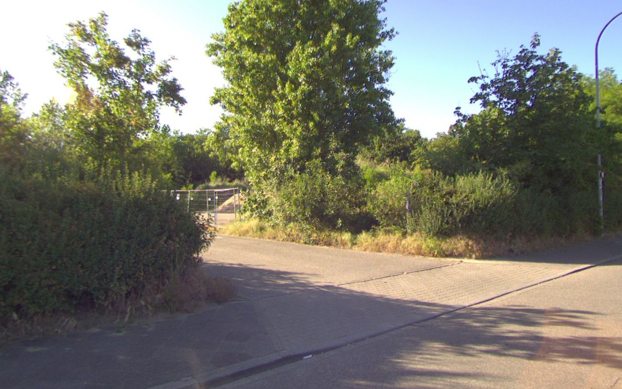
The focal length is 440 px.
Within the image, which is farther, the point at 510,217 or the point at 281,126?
the point at 281,126

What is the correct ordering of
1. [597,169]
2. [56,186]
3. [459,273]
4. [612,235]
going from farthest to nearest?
1. [612,235]
2. [597,169]
3. [459,273]
4. [56,186]

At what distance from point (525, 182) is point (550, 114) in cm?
217

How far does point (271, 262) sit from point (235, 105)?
1074cm

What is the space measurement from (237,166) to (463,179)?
923 cm

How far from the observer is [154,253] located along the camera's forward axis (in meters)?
5.73

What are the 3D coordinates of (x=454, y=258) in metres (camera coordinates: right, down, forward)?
(3.51, 1.54, 11.38)

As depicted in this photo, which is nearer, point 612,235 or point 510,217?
point 510,217

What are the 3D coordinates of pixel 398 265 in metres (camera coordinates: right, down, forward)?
(1.92, 1.53, 10.12)

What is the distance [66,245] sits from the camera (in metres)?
4.87

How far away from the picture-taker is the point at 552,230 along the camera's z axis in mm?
15456

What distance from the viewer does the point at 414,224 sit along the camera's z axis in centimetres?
1276

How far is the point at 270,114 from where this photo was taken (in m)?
16.7

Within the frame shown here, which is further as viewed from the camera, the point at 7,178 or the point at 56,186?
the point at 56,186

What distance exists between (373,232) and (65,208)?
9930 mm

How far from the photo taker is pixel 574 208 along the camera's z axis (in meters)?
16.4

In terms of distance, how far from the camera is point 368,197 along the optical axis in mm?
13479

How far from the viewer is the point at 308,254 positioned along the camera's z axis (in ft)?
37.1

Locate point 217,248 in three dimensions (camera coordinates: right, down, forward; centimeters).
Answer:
(-270, 148, 1238)

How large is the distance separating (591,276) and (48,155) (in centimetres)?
1045

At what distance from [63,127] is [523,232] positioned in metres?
12.5

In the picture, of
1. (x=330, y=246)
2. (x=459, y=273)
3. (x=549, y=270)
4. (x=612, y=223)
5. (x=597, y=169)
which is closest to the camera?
(x=459, y=273)

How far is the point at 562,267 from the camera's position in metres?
10.7
